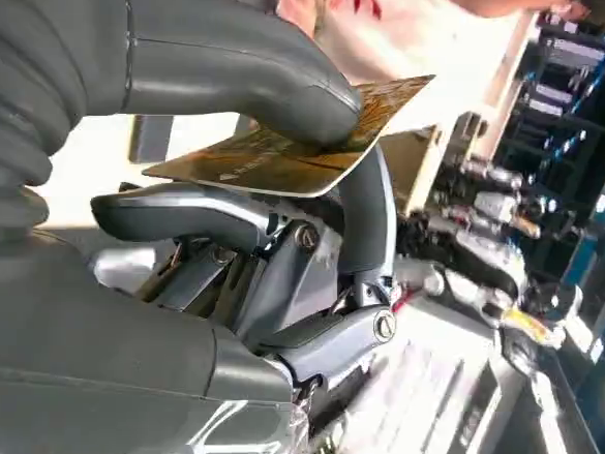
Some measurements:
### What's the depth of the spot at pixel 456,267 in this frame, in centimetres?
196.6

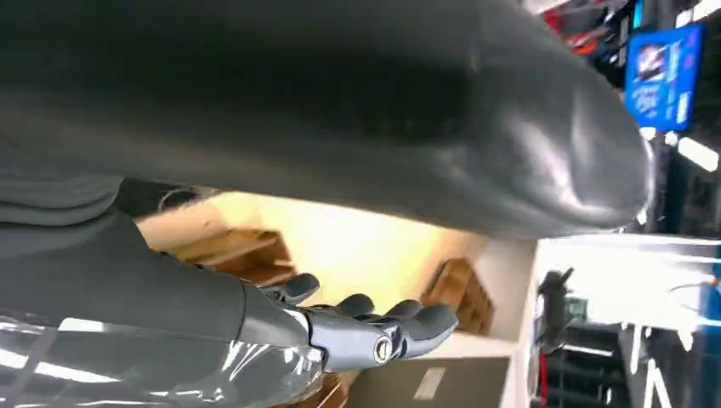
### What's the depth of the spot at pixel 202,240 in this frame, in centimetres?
32.5

